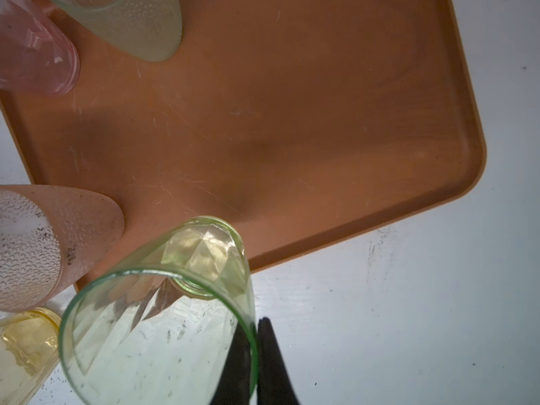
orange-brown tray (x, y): (281, 122)
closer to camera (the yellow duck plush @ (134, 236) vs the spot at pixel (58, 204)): yellow duck plush not visible
